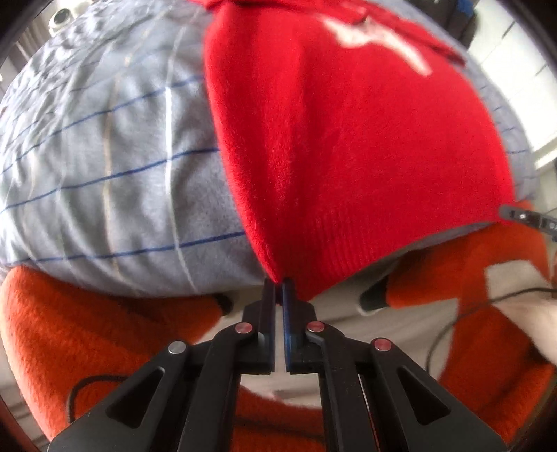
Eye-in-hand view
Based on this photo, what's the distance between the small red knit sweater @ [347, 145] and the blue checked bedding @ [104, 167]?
5.6 in
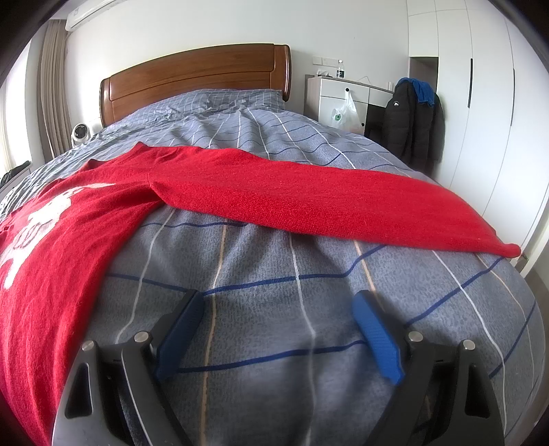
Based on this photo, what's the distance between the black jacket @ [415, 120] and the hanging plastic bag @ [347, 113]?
23.7 in
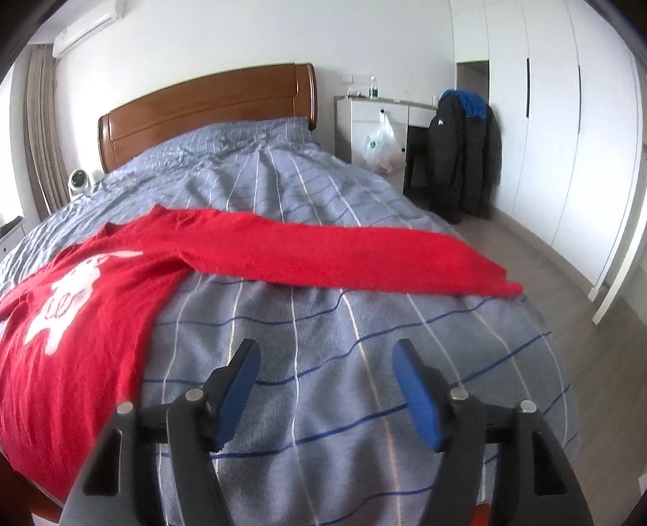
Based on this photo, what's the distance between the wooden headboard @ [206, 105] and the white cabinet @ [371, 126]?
47.7 in
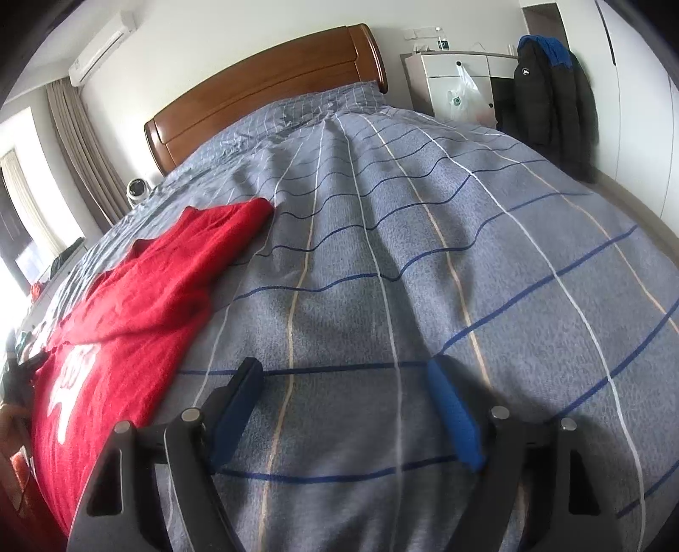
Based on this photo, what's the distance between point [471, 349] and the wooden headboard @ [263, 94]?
74.1 in
